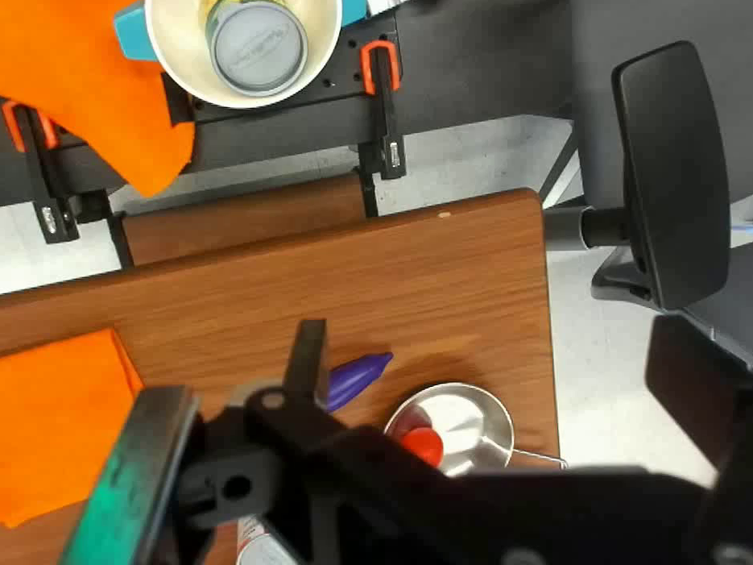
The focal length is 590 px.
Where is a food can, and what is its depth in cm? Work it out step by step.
Position in the image: (246, 18)
Edge pixels: (209, 48), (301, 22)
Span in pixels = √((301 - 209)² + (48 - 22)²) = 96 px
Real span ≈ 6.5 cm
Distance = focal length × real span / span in pixels = 590 × 6.5 / 96 = 39.9 cm
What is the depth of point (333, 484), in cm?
9.0
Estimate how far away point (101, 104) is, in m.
0.421
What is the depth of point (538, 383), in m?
0.611
